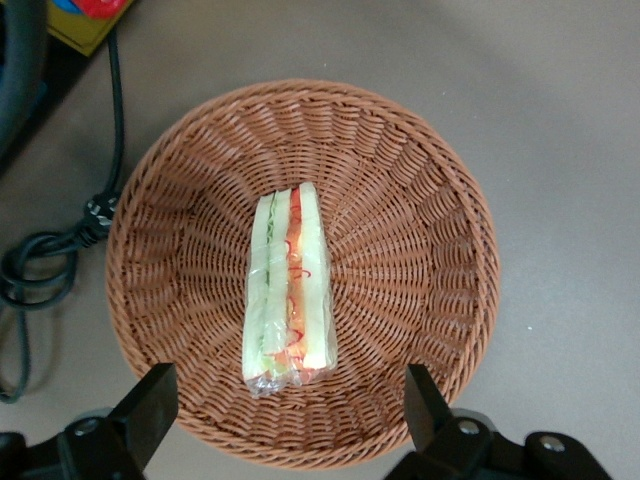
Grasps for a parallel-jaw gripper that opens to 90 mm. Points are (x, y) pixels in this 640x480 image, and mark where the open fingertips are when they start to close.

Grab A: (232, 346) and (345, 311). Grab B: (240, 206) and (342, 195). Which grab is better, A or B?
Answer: A

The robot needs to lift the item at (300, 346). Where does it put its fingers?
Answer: [[238, 329], [338, 317]]

